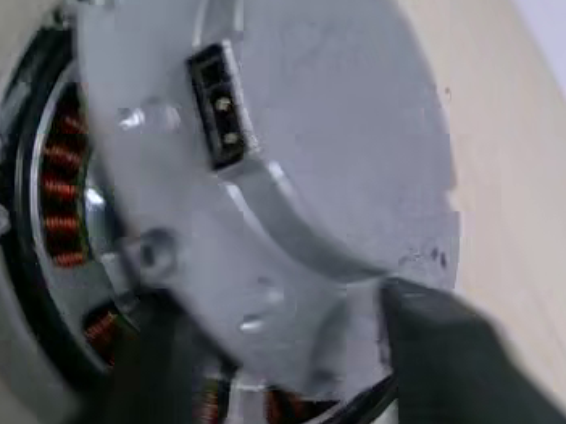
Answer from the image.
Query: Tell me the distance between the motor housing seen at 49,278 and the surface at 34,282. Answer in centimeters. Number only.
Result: 0.2
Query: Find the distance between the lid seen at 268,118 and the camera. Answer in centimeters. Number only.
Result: 9.3
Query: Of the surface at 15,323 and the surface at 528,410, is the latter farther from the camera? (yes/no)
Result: No.
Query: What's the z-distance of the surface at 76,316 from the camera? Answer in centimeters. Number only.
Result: 9.2
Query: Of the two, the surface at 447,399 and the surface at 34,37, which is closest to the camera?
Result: surface at 447,399
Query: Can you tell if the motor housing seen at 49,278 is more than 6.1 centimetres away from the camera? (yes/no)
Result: Yes.
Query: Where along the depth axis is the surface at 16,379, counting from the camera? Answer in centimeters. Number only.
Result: 10.7
